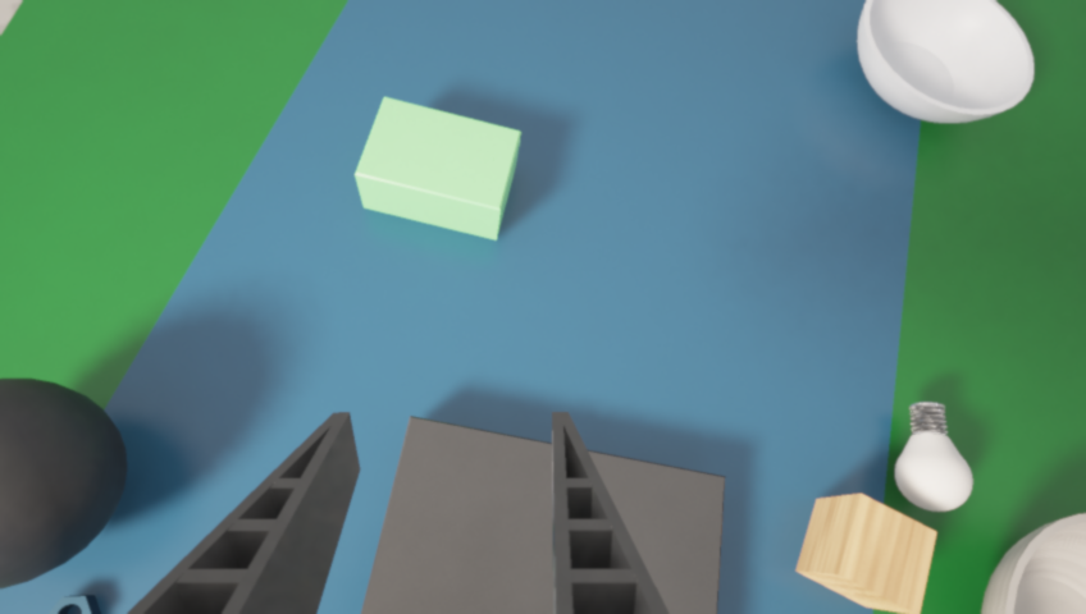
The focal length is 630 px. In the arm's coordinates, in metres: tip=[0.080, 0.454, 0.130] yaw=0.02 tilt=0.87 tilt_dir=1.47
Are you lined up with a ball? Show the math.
Ball: pixel (53, 476)
Where the gripper would land, going straight down: (453, 487)
Gap right in the picture ≈ -0.120 m
Gap up in the picture ≈ -0.001 m
Picture right, in the arm's axes = (cos(yaw), sin(yaw)) = (cos(0.02), sin(0.02)) = (1.000, 0.020)
Picture up, in the arm's axes = (-sin(yaw), cos(yaw)) = (-0.020, 1.000)
Move = gap right * picture right + gap up * picture up = -0.120 * (1.000, 0.020) + (-0.001) * (-0.020, 1.000) = (-0.120, -0.003) m
Target = tip + move = (0.080, 0.454) + (-0.120, -0.003) = (-0.040, 0.451) m
Length of the move = sqrt((-0.120)^2 + (-0.003)^2) = 0.120 m
Lined up (within 0.02 m)? 0.120 >= 0.02, so no
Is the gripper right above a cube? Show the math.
Cube: pixel (867, 553)
Where the gripper would land, going straight down: (453, 487)
Gap right in the picture ≈ 0.154 m
Gap up in the picture ≈ -0.024 m
Picture right, in the arm's axes = (cos(yaw), sin(yaw)) = (cos(0.02), sin(0.02)) = (1.000, 0.020)
Picture up, in the arm's axes = (-sin(yaw), cos(yaw)) = (-0.020, 1.000)
Move = gap right * picture right + gap up * picture up = 0.154 * (1.000, 0.020) + (-0.024) * (-0.020, 1.000) = (0.154, -0.021) m
Target = tip + move = (0.080, 0.454) + (0.154, -0.021) = (0.234, 0.433) m
Length of the move = sqrt(0.154^2 + (-0.021)^2) = 0.155 m
Lined up (within 0.02 m)? 0.155 >= 0.02, so no
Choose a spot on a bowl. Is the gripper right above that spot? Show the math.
Bowl: pixel (944, 58)
Where the gripper would land, going straight down: (453, 487)
Gap right in the picture ≈ 0.275 m
Gap up in the picture ≈ 0.248 m
Picture right, in the arm's axes = (cos(yaw), sin(yaw)) = (cos(0.02), sin(0.02)) = (1.000, 0.020)
Picture up, in the arm's axes = (-sin(yaw), cos(yaw)) = (-0.020, 1.000)
Move = gap right * picture right + gap up * picture up = 0.275 * (1.000, 0.020) + 0.248 * (-0.020, 1.000) = (0.270, 0.254) m
Target = tip + move = (0.080, 0.454) + (0.270, 0.254) = (0.350, 0.708) m
Length of the move = sqrt(0.270^2 + 0.254^2) = 0.371 m
Lined up (within 0.02 m)? 0.371 >= 0.02, so no
